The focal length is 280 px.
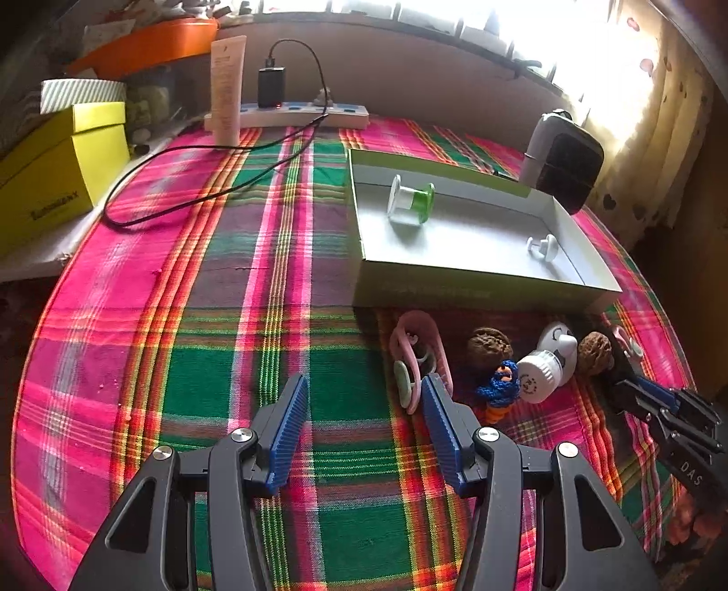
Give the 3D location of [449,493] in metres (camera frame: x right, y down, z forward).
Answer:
(0.039, 0.084, 0.104)

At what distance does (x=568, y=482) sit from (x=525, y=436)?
0.285 ft

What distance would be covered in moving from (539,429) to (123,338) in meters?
0.247

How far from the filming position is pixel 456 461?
0.226 feet

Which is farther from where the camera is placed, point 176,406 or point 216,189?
point 216,189

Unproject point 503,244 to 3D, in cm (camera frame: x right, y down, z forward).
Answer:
(12.5, -5.8, 22.6)

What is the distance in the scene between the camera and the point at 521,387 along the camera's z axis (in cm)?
13.6

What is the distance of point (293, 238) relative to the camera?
0.185 metres

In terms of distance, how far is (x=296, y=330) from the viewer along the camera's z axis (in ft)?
0.471

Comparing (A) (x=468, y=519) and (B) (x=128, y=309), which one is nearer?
(A) (x=468, y=519)

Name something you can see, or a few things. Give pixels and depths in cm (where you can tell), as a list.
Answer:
- yellow box [55, 168]
- green-and-white spool [410, 200]: 19.7 cm
- cream tube [226, 91]: 21.4 cm
- pink clip [417, 355]: 13.9 cm
- white knob [544, 248]: 21.7 cm
- power strip [300, 114]: 32.9 cm

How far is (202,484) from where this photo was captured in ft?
0.199

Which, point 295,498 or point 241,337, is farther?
point 241,337

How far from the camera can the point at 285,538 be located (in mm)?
83

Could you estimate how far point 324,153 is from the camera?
28.1 cm

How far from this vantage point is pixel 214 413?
11.0cm

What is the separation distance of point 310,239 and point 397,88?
1.655 feet

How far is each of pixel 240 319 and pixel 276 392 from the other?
4.6cm
